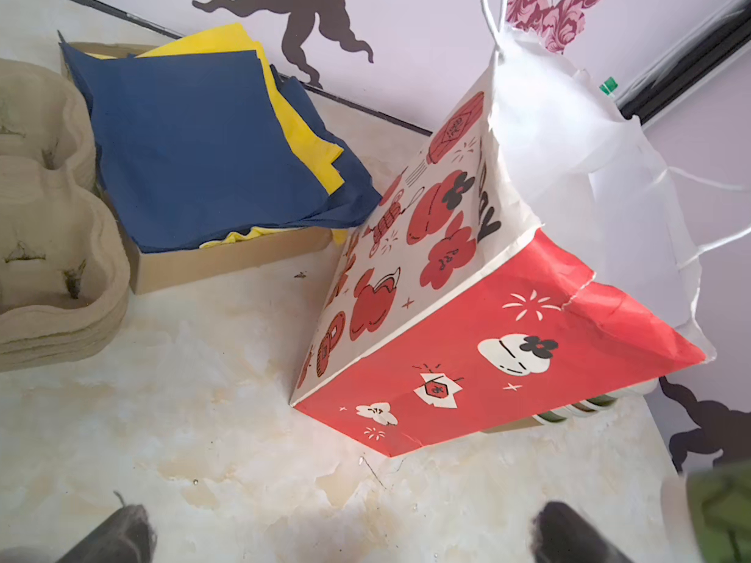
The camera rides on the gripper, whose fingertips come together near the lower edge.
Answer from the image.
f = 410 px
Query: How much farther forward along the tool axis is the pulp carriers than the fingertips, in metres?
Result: 0.190
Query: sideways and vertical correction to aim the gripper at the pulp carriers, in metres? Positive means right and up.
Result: (-0.205, 0.024)
